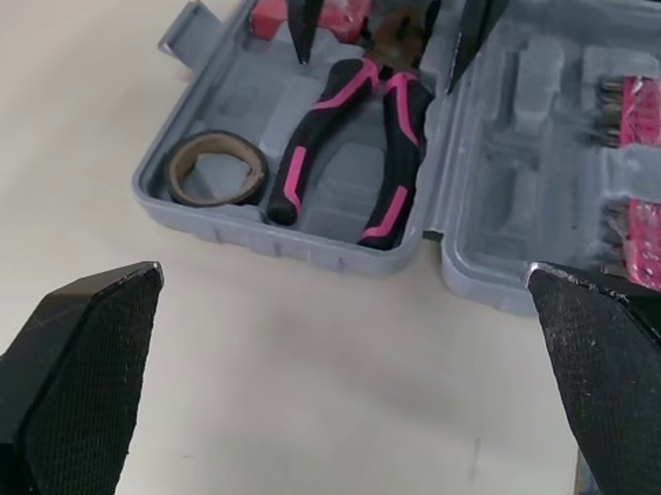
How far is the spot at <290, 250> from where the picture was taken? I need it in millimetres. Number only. 213
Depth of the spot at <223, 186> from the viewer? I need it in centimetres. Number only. 23.1
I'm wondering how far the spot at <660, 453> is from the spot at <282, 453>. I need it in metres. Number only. 0.132
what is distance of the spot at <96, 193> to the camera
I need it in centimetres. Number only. 23.4
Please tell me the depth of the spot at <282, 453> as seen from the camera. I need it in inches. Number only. 7.1
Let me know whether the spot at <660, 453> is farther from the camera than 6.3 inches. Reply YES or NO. NO
